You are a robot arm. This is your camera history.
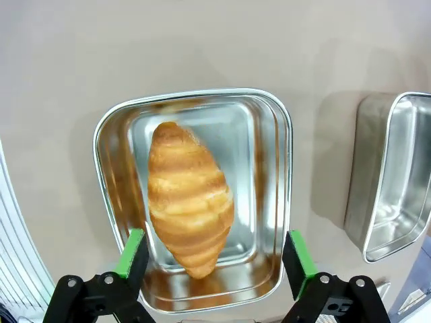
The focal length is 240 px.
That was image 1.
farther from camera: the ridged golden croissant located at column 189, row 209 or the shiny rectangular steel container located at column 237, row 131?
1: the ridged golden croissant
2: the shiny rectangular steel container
2
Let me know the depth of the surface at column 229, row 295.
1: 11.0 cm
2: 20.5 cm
2
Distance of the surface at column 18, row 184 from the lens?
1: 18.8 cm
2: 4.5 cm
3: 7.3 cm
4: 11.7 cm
1
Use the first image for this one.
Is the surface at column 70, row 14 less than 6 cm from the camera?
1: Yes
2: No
2
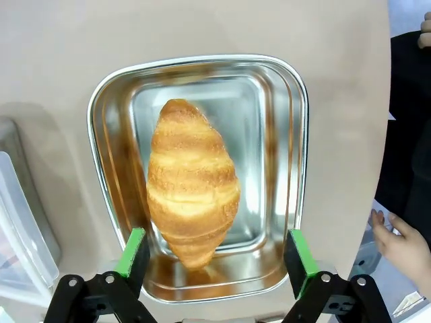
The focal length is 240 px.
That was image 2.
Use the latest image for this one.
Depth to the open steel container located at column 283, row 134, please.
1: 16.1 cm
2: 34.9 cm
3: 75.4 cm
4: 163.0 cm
1
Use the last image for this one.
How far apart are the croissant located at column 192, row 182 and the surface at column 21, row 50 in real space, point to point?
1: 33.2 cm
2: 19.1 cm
2
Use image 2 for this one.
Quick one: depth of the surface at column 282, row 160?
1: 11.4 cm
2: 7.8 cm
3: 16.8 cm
3
